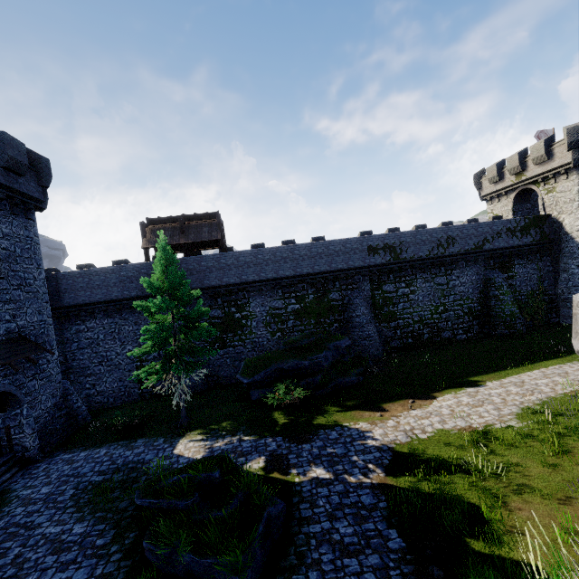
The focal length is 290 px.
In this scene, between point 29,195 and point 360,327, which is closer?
point 29,195

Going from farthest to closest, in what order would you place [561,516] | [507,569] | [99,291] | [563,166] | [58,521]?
[563,166] → [99,291] → [58,521] → [561,516] → [507,569]

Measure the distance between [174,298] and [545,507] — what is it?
16.4 meters

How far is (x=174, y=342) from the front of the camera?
16062 mm

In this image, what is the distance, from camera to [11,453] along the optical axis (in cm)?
1459

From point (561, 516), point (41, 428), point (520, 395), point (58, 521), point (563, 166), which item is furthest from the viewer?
point (563, 166)

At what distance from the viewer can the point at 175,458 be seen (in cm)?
1299

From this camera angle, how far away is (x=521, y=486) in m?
8.60

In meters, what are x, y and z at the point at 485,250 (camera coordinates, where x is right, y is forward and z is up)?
(17.77, 26.27, 3.57)

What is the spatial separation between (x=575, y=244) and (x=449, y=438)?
24763mm

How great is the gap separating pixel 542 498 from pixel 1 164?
25.9m

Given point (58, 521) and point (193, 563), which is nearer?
point (193, 563)

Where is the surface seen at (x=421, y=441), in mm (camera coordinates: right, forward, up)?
(5417, 11914, -6273)

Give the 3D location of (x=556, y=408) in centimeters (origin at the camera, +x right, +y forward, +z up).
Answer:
(1162, 1259, -517)

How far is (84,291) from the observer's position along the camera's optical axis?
71.3 feet

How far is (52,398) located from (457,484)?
2073cm

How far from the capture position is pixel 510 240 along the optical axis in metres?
26.7

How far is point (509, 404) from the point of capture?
13.5 metres

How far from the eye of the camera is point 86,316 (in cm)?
2223

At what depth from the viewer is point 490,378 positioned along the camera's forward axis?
17.0 m

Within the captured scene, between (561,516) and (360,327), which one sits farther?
(360,327)

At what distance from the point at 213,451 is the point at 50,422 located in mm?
10780

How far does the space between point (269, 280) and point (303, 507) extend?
16676 millimetres
